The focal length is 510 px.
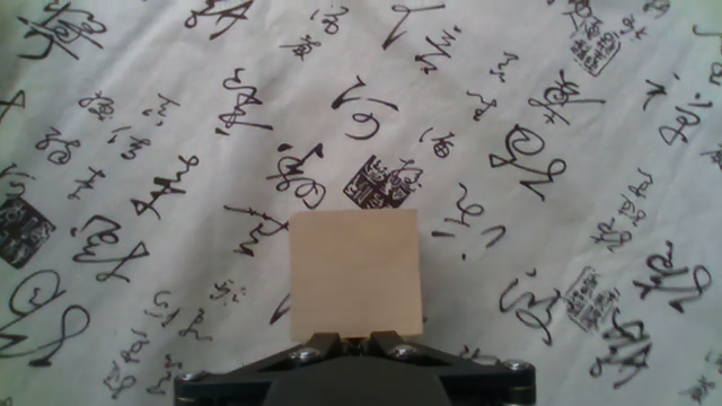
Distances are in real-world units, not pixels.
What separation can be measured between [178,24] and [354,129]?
11.7 cm

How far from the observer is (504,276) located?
0.975ft

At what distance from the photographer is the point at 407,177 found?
0.976 feet

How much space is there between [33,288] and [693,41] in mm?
414

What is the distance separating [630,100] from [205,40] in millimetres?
256

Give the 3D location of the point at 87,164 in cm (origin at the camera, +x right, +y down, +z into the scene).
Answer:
(-15.2, -1.9, 28.2)

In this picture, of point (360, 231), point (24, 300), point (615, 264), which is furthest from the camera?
point (615, 264)

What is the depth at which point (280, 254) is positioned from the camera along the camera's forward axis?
28.7 cm

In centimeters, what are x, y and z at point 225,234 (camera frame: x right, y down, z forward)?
(-7.8, 2.0, 28.4)

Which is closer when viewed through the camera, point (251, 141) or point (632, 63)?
point (251, 141)

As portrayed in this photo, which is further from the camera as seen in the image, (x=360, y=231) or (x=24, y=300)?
(x=24, y=300)

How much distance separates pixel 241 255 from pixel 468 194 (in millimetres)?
135

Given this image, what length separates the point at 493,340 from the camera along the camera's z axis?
0.29 meters

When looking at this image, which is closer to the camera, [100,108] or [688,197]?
[100,108]

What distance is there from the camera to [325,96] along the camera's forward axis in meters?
0.30

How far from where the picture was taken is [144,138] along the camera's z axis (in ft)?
0.94

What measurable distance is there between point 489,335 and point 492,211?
2.81 inches

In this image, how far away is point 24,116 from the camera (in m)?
0.28

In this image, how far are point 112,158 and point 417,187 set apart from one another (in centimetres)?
17.2

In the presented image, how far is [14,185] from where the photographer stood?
0.28 metres

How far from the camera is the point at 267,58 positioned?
0.970 feet

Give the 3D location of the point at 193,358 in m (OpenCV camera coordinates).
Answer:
(-0.092, 0.086, 0.277)

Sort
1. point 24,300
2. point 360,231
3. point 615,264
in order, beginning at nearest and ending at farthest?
point 360,231
point 24,300
point 615,264
